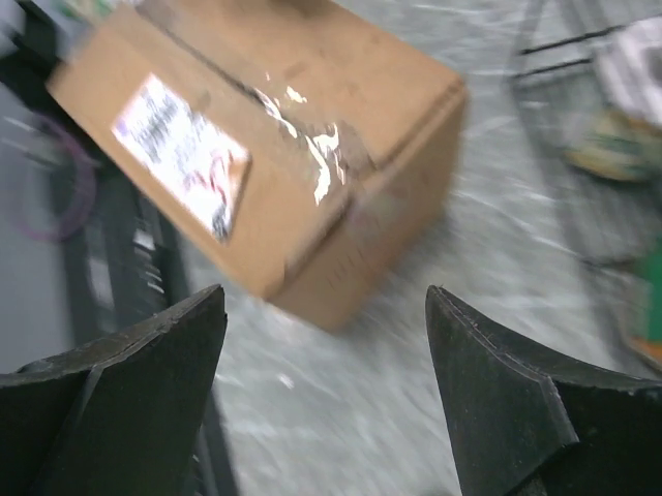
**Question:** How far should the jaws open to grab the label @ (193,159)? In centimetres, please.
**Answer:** Approximately 5.2 centimeters.

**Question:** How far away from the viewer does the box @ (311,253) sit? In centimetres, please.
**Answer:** Approximately 22.7 centimeters.

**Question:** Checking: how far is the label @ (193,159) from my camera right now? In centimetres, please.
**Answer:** Approximately 25.7 centimeters.

